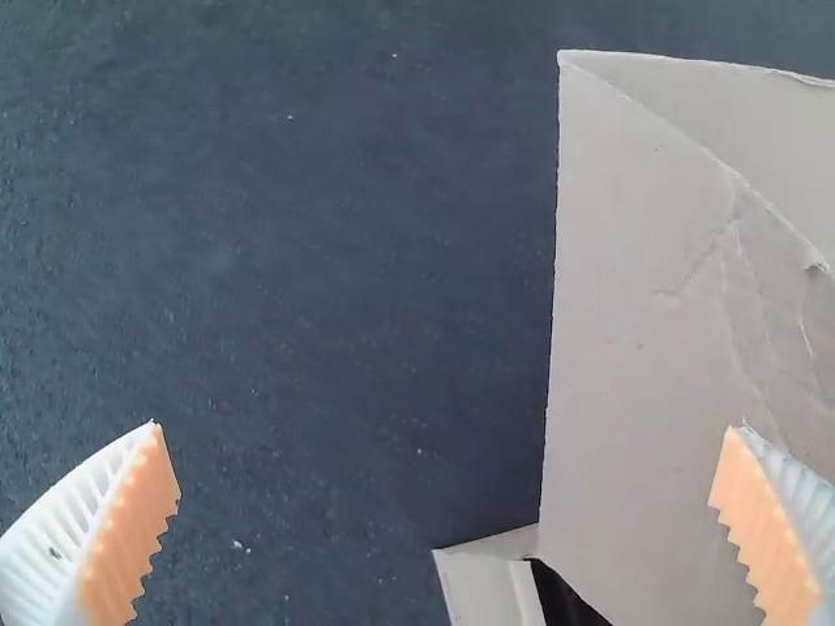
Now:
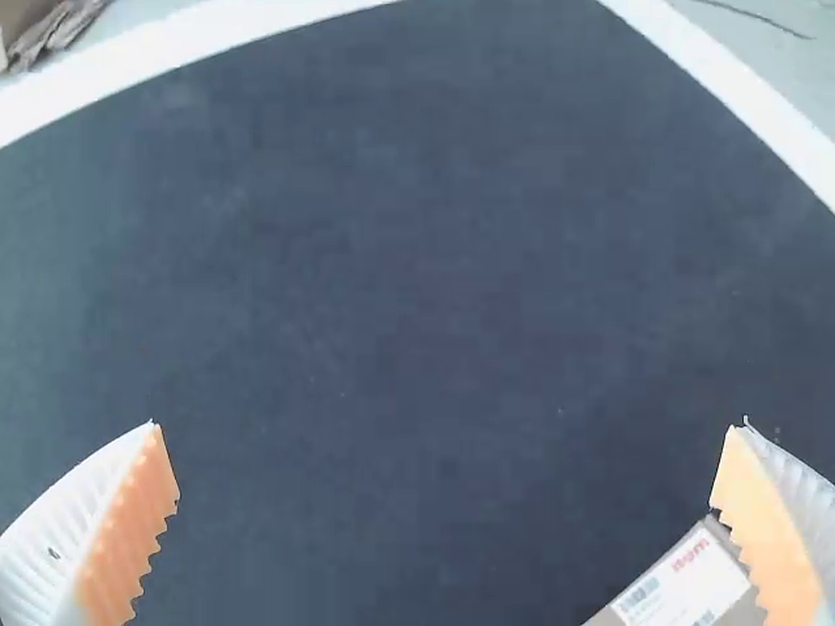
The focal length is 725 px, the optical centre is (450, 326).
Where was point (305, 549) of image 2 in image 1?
[317, 315]
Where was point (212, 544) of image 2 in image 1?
[171, 282]
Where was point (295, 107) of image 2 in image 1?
out of view
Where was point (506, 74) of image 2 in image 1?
out of view
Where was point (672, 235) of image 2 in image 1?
[813, 63]
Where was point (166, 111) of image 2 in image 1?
out of view
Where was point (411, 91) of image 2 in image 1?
out of view
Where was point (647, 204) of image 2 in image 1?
[791, 20]
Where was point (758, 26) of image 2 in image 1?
out of view
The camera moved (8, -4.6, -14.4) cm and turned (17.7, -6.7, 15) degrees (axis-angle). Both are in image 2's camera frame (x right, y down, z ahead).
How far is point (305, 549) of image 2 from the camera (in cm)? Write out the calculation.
Same point in image 1: (317, 315)
Lens distortion: too large to triangulate
Depth ~ 41.6 cm
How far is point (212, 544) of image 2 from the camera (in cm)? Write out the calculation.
Same point in image 1: (171, 282)
Lens distortion: too large to triangulate
Depth ~ 41.2 cm
